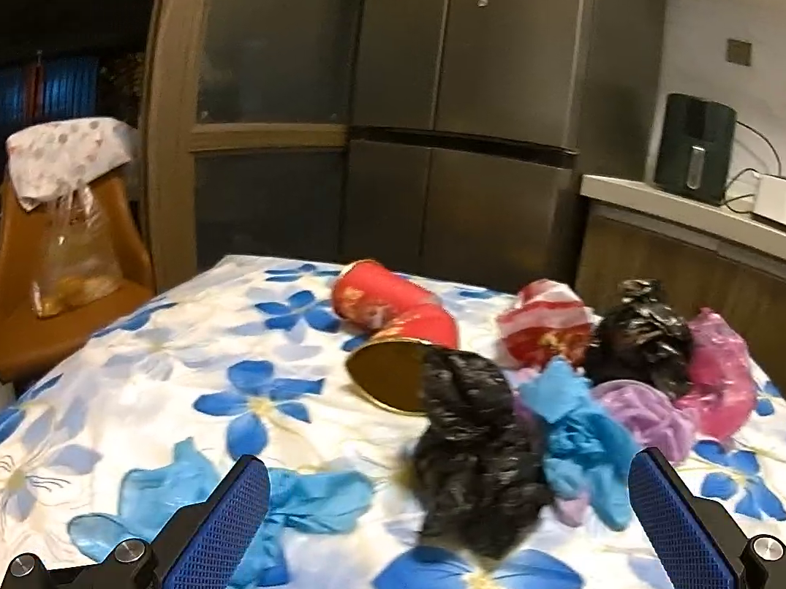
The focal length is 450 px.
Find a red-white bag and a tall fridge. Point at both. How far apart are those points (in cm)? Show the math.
Red-white bag: pixel (543, 324), depth ≈ 36.3 cm
Tall fridge: pixel (470, 66), depth ≈ 92.1 cm
Gap across the image ≈ 62.8 cm
Depth gap = 92.1 - 36.3 = 55.8 cm
Straight-line distance = sqrt(gap across the image^2 + depth gap^2) = sqrt(62.8^2 + 55.8^2) = 84.0 cm
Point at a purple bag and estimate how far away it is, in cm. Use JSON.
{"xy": [648, 415], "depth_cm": 27.5}
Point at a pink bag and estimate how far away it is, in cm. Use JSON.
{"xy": [718, 367], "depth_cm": 31.7}
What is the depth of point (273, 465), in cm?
24.0
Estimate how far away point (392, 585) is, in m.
0.187
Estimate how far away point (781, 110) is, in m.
0.992
